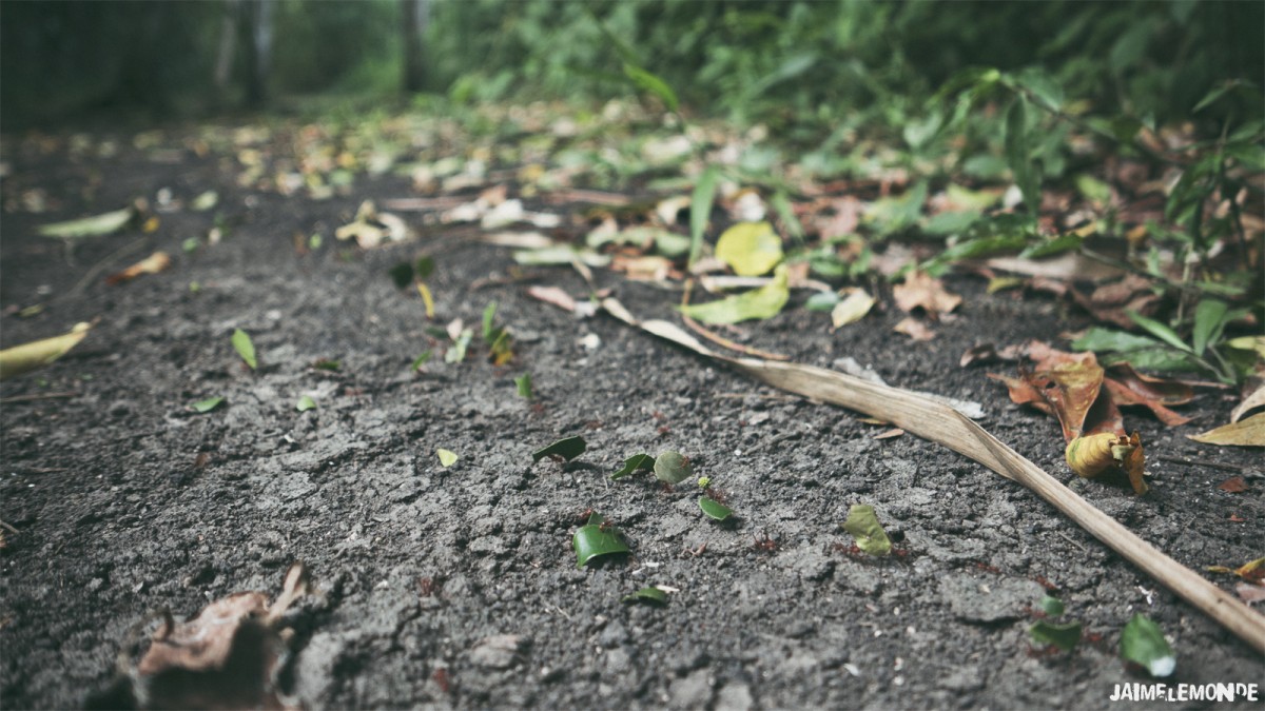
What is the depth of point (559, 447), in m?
0.410
